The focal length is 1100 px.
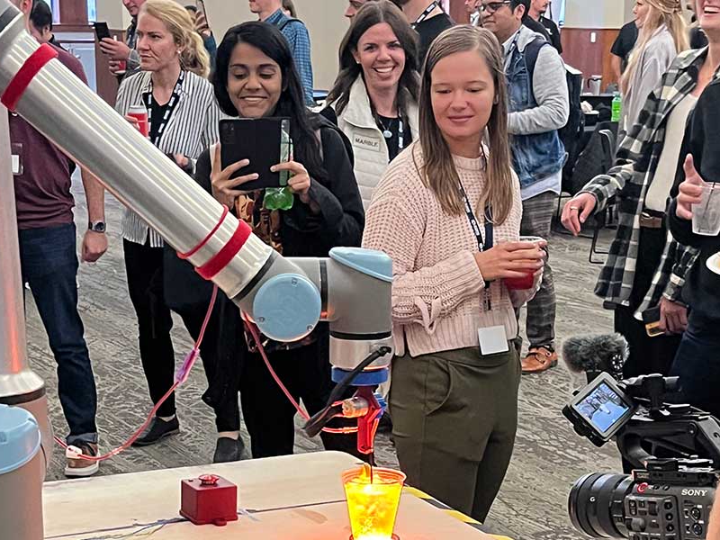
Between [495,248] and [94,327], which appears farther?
[94,327]

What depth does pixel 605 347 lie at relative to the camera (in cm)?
205

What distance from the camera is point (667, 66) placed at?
14.3 feet

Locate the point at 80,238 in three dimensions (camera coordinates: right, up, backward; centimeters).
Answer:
(-194, 22, -761)

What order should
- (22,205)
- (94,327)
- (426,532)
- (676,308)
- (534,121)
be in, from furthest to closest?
(94,327) → (534,121) → (22,205) → (676,308) → (426,532)

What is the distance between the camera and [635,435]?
1757 mm

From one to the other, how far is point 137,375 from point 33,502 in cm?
412

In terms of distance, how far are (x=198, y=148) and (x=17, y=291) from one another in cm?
282

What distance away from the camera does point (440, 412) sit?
2.44m

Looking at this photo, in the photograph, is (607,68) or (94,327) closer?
(94,327)

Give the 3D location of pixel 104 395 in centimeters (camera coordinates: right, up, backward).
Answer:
(-108, -53, -463)

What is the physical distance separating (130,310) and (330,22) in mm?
6296

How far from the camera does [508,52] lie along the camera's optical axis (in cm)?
487

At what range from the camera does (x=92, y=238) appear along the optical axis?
12.8 feet

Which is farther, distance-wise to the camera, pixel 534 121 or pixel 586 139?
pixel 586 139

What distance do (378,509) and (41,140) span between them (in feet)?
7.73

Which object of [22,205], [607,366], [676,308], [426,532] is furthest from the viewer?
[22,205]

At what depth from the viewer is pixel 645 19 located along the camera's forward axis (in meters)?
4.85

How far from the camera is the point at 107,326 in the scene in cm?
578

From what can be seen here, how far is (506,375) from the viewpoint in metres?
2.51

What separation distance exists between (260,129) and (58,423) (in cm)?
196

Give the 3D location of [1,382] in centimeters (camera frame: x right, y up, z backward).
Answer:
(-31, -10, -95)

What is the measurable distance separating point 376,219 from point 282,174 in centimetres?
52
